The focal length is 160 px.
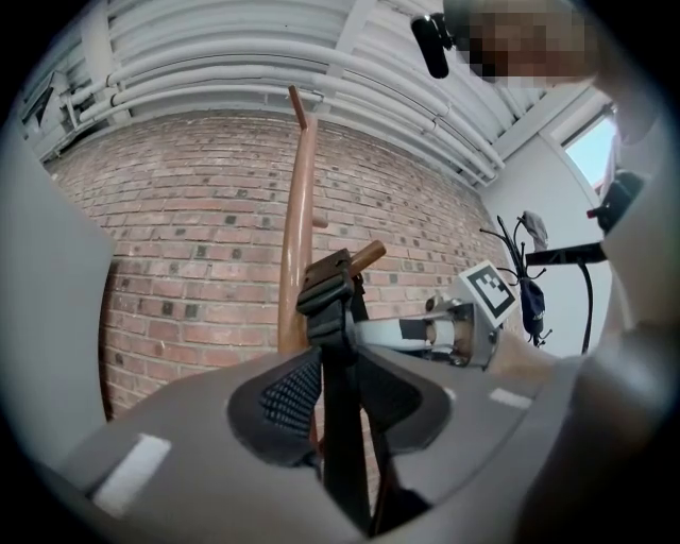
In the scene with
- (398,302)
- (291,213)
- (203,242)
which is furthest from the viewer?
(398,302)

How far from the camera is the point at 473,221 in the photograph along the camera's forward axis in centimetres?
105.4

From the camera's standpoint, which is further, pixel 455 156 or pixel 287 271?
pixel 455 156

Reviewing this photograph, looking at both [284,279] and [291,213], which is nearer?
[284,279]

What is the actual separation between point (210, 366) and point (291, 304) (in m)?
0.392

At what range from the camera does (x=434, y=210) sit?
84.6 cm

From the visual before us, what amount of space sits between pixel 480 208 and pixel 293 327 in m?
2.011

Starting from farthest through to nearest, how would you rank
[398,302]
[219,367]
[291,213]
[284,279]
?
[398,302] → [219,367] → [291,213] → [284,279]

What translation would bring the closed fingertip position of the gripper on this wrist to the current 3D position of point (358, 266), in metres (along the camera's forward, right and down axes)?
(0.038, 0.010, -0.059)

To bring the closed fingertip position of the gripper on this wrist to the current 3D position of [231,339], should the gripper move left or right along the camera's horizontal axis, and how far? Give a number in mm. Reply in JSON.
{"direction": "left", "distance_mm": 287}

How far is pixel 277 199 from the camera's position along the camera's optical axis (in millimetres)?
522

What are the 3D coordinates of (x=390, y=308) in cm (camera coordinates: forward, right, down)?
(53.2, 17.6, 12.6)

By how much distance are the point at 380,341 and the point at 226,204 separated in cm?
59.7

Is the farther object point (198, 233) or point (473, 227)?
point (473, 227)

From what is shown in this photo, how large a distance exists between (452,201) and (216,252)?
144.0 centimetres

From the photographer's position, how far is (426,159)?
1.139 m

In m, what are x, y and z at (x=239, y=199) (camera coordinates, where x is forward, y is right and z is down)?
(0.472, -0.344, -0.252)

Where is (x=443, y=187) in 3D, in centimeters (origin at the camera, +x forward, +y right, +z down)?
(104.0, 81.4, -66.4)

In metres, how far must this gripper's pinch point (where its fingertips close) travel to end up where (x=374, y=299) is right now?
0.429

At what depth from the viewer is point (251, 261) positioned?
1.407 feet

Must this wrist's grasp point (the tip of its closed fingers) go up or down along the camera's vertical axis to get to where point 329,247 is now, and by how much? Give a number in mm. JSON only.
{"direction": "up", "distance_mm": 138}

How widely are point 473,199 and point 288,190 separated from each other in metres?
1.782

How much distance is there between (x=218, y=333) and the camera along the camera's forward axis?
34.2 cm

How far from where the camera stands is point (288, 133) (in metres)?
0.670

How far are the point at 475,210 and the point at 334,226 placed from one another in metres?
1.481

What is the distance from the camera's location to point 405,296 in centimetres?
56.9

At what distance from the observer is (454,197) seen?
1059 millimetres
